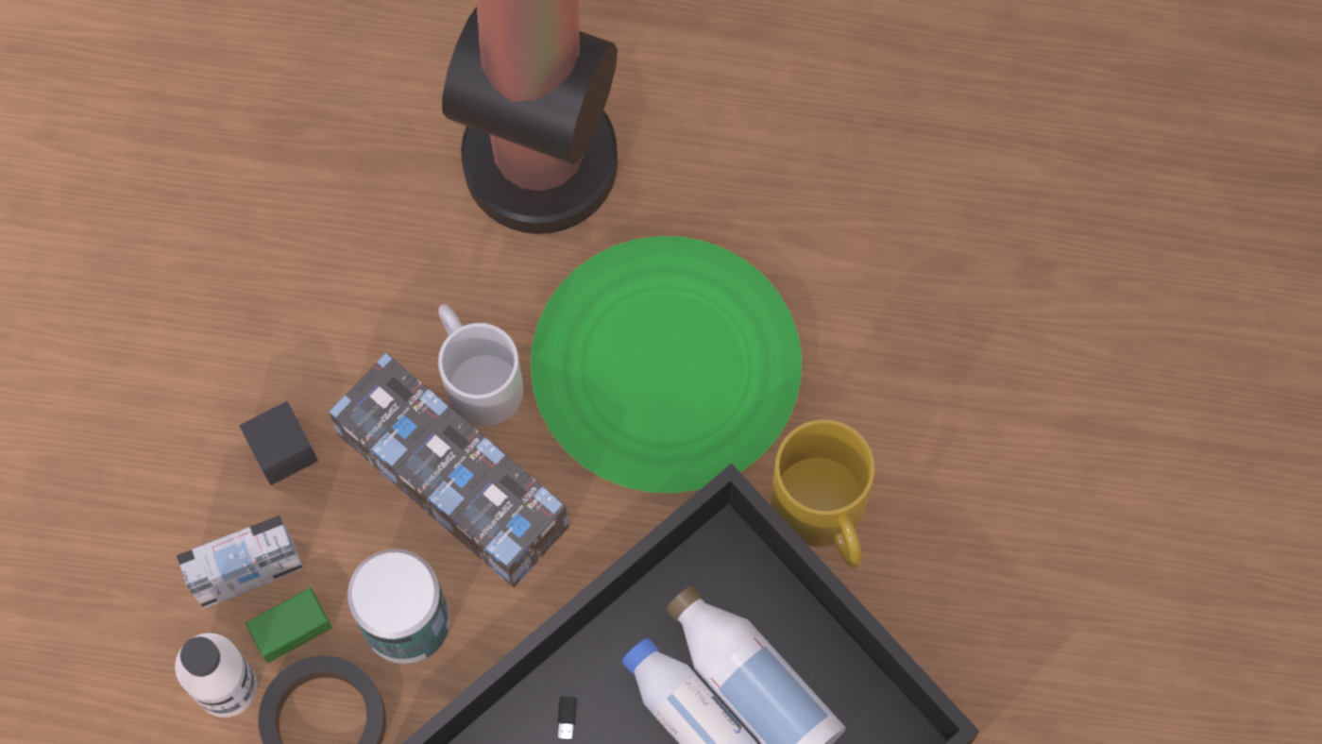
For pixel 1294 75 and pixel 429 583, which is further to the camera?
pixel 1294 75

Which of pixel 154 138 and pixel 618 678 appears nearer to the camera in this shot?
pixel 618 678

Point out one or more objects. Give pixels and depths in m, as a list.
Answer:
- USB stick (567, 717): 2.062 m
- bottle (682, 700): 2.026 m

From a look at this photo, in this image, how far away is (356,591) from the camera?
1996mm

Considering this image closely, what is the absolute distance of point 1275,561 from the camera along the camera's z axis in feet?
6.934

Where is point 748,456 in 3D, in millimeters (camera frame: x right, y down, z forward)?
(75, 73, 2129)

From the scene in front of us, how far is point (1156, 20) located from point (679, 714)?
788 millimetres

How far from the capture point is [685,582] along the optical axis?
210.7cm

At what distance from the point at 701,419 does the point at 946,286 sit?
0.251 m

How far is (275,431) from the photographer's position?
2.105 meters

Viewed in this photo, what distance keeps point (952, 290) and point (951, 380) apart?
8.5cm

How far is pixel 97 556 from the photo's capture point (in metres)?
2.119

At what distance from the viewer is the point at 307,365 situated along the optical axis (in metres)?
2.173

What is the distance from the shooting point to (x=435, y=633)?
6.695 feet

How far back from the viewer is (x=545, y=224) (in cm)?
218.6

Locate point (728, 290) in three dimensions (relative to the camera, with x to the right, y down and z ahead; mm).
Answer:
(60, -72, 2182)

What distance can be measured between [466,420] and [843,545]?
0.345 m
